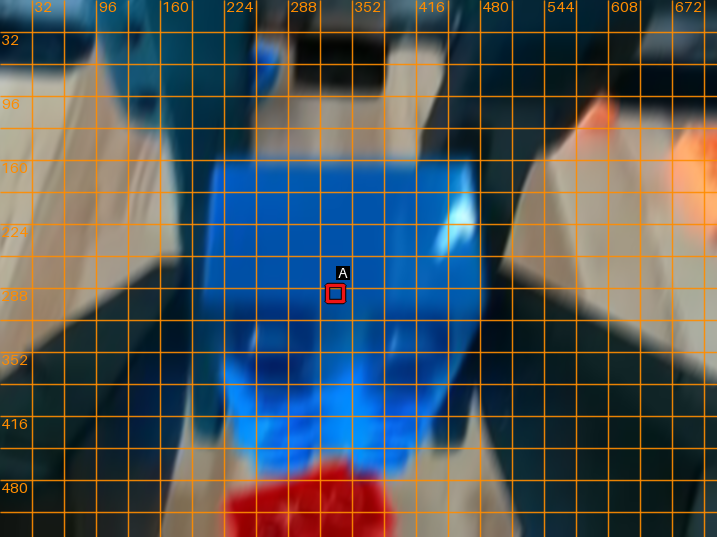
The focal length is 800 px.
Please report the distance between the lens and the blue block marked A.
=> roughly 0.086 metres
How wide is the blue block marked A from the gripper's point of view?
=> roughly 0.030 metres
